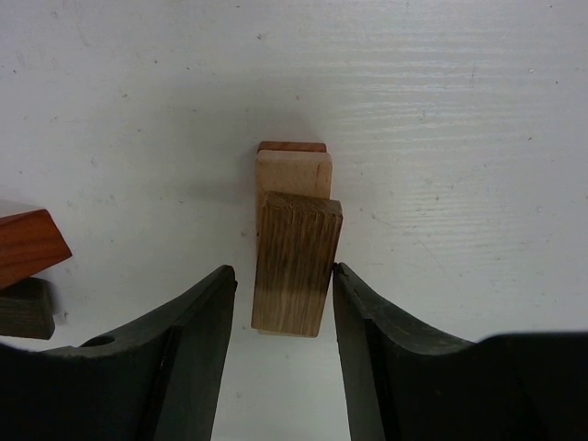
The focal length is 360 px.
1. If this image were a map with north pointing down, which of the brown wooden block at (33, 245) or the medium-brown wood block at (300, 174) would lie further north?
the brown wooden block
2. Which way should a wrist camera swing, left or right, to re-center its view from the grainy brown block at (300, 225) to the brown wooden block at (33, 245)?
left
3. From the camera's view, which of the two is not the leftmost: the medium-brown wood block at (300, 174) or the brown wooden block at (33, 245)?
the medium-brown wood block
